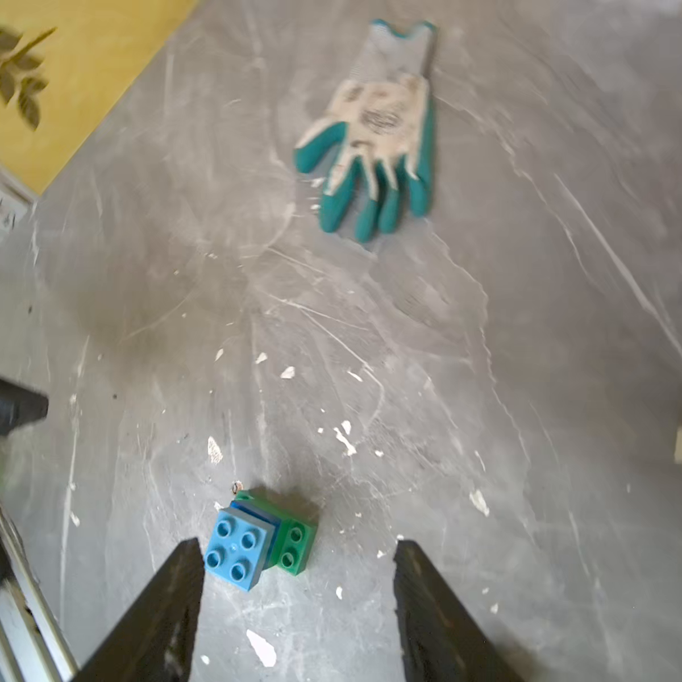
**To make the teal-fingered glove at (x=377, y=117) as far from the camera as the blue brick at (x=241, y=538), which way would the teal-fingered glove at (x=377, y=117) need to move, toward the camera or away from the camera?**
Toward the camera.

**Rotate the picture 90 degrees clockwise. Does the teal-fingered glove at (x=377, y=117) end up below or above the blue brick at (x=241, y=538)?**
Below.

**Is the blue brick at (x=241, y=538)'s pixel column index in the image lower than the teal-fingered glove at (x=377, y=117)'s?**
Yes.

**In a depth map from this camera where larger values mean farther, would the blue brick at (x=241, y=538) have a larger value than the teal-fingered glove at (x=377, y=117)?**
No.

